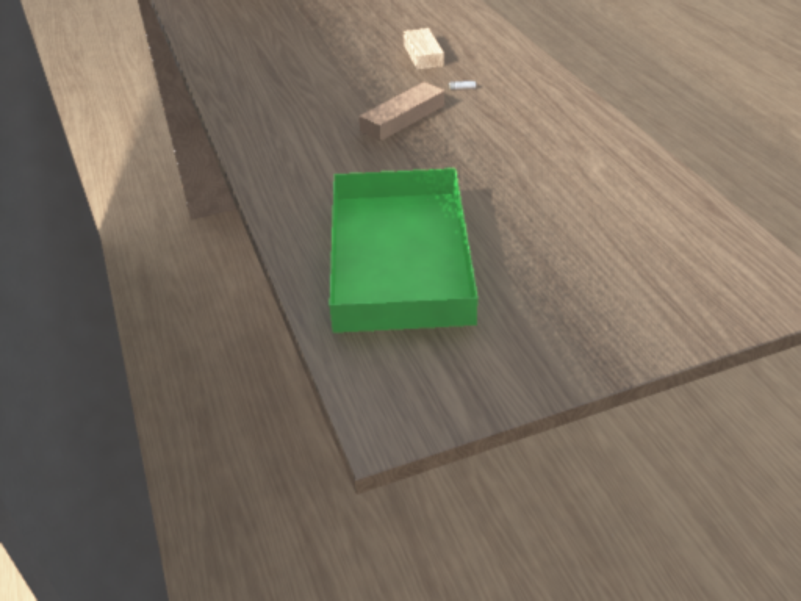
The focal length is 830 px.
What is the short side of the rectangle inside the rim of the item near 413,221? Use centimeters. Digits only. 18.7
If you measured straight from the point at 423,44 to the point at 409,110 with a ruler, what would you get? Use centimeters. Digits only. 27.8
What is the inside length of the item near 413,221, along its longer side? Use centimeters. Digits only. 30.7
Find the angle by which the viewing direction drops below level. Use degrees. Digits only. 41
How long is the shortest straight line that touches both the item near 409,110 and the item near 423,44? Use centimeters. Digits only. 11.9
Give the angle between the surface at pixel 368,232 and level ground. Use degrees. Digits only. 0
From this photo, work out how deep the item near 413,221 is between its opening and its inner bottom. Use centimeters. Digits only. 4.6
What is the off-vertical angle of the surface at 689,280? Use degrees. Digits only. 90
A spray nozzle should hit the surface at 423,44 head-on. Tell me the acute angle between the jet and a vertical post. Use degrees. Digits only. 1
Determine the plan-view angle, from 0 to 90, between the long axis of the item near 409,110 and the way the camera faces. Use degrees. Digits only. 45
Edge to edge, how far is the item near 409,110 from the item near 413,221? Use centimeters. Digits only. 17.5
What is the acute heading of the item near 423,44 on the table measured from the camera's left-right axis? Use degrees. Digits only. 78
